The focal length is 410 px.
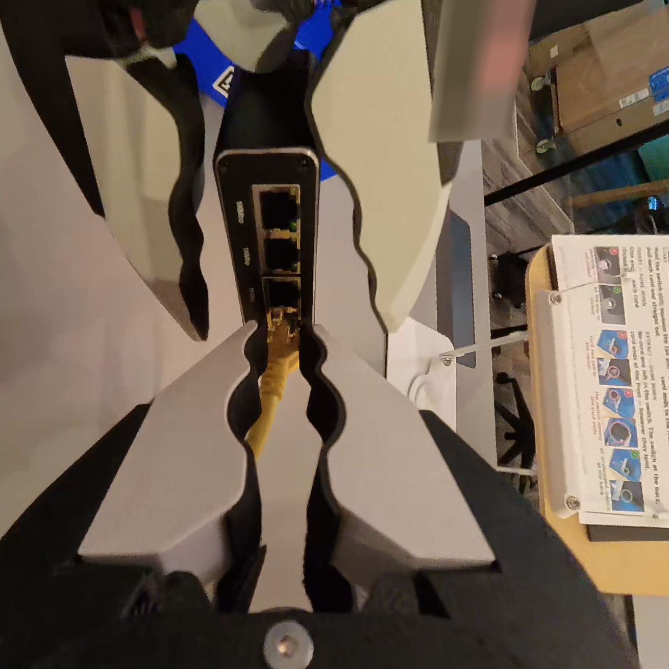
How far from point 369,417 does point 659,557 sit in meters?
0.448

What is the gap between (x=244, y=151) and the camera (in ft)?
0.342

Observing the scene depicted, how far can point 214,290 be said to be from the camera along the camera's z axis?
1.135 feet

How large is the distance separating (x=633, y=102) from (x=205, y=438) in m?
4.155

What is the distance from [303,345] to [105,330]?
21.0 cm

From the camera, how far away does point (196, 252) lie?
0.131 meters

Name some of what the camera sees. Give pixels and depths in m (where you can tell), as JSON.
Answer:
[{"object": "yellow cord", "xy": [262, 427]}, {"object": "wooden side table", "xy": [644, 560], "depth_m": 0.389}, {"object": "yellow ethernet plug", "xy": [281, 355], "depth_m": 0.143}, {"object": "illustrated instruction sheet", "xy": [665, 379], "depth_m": 0.433}]

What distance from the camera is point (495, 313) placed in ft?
8.624

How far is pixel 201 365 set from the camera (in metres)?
0.104

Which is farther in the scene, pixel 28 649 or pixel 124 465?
pixel 124 465

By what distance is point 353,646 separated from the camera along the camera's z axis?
4.8 cm

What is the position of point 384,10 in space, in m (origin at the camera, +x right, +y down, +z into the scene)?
(0.009, -0.065, 0.091)

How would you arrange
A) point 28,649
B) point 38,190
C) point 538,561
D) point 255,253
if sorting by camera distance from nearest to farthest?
point 28,649
point 538,561
point 255,253
point 38,190

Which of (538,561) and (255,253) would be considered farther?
(255,253)

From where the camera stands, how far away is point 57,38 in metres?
0.092

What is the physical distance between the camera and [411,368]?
0.548m

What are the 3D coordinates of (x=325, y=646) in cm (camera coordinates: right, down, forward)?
(-0.1, 3.8, 4.7)

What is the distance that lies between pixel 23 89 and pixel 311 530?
1.331 feet
